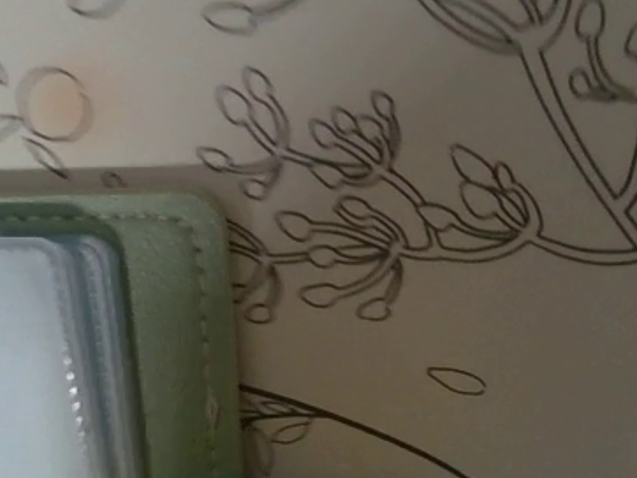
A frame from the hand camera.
Input: Length of the straight line joining the card holder at 190,301 and the point at 6,187 (centimeters)?
Output: around 2.8cm
Input: Looking at this photo, what's the depth of the card holder at 190,301 (centimeters)?
Output: around 8.5cm
Input: Judging from the image, how far is the point at 421,322 from the point at 571,463 (centimeters)?
Output: around 2.5cm
Input: how far is the point at 328,159 from the point at 292,243 in real life
Report lengths in centimeters.
Output: around 1.1cm
Input: Guess how far the point at 530,224 is from the lens. Report lengths in centimeters.
Output: around 7.9cm
